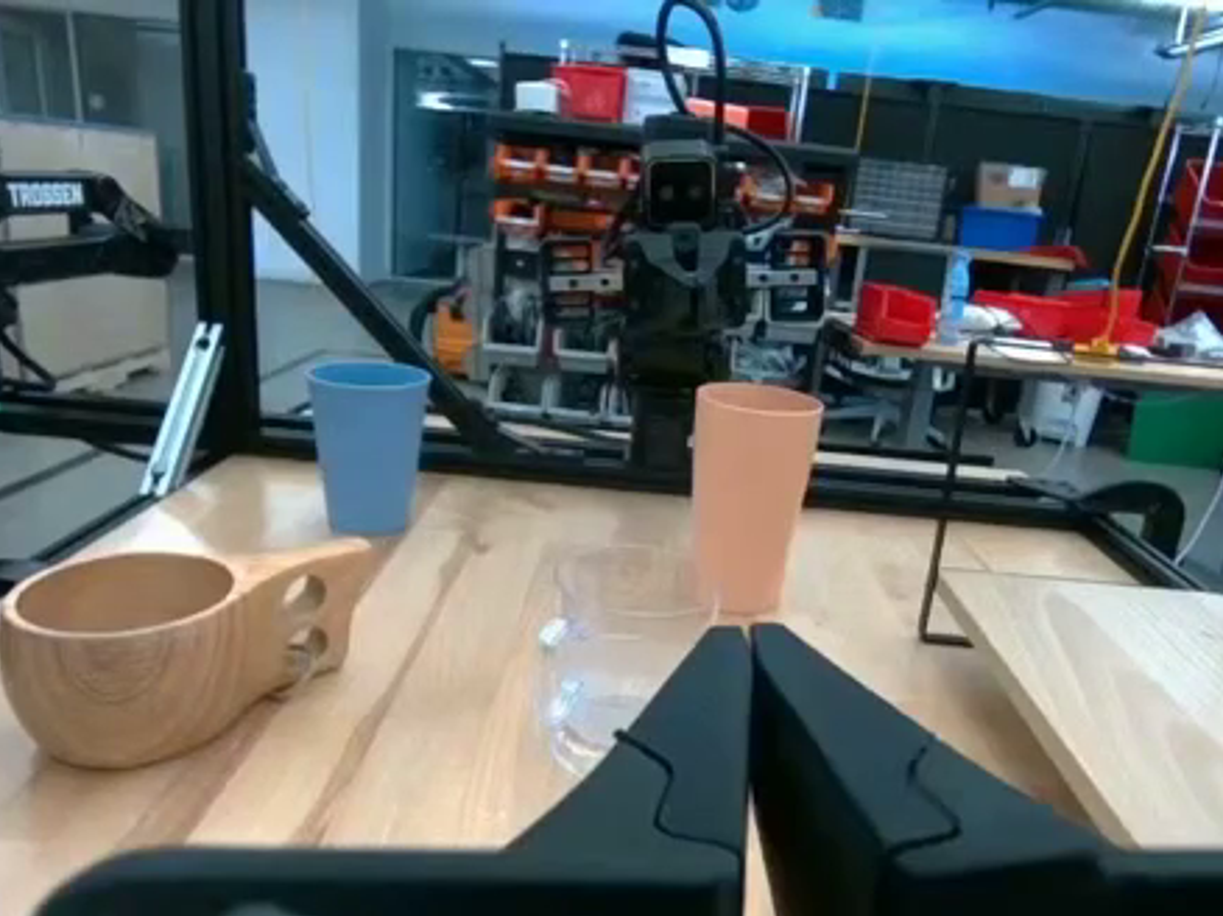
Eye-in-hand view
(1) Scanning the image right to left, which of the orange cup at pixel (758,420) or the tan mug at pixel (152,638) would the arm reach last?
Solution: the tan mug
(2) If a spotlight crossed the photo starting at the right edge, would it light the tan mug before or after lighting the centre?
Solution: after
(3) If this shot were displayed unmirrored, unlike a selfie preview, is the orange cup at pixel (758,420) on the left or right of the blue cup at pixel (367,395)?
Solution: right
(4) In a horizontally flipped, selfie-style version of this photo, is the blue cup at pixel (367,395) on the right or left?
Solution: right
